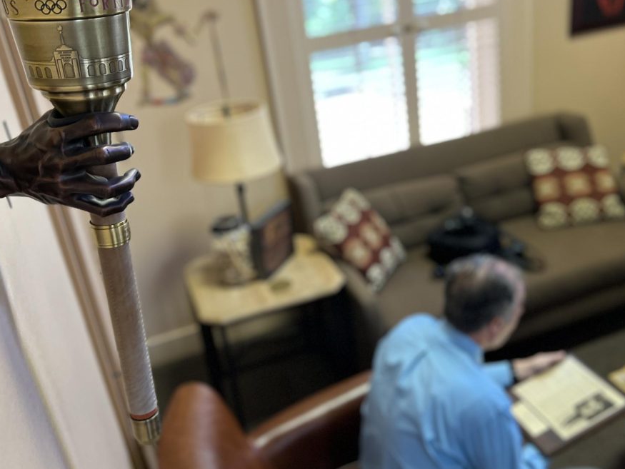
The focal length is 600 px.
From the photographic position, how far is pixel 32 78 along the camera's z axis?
373 mm

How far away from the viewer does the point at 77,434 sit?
0.64 meters

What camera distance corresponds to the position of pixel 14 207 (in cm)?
60

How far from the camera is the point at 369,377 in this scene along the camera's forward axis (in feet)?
5.91

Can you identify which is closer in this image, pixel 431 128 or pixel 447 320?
pixel 447 320

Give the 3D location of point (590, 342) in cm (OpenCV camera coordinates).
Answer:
(130, 50, 274)

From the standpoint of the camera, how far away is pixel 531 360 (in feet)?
6.42

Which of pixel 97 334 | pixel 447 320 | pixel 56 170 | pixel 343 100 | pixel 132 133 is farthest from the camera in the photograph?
pixel 343 100

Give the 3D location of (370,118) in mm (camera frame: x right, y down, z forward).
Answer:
(306, -609, 3118)

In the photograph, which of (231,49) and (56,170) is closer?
(56,170)

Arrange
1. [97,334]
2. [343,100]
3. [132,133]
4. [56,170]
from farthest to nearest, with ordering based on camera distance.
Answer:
[343,100] > [132,133] > [97,334] > [56,170]

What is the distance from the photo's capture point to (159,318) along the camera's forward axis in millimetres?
2964

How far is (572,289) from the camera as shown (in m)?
2.58

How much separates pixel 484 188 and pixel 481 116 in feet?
1.84

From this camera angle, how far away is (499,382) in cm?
187

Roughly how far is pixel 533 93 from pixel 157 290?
7.88 feet

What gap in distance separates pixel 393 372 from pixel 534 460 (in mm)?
471

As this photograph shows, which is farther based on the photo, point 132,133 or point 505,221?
point 505,221

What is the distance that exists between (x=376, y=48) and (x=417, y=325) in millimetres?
1852

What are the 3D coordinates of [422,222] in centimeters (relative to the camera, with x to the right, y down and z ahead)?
(55, -6, 294)

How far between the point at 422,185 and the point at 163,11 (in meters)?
1.43

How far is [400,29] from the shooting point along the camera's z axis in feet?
9.92

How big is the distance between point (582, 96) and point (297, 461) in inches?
118
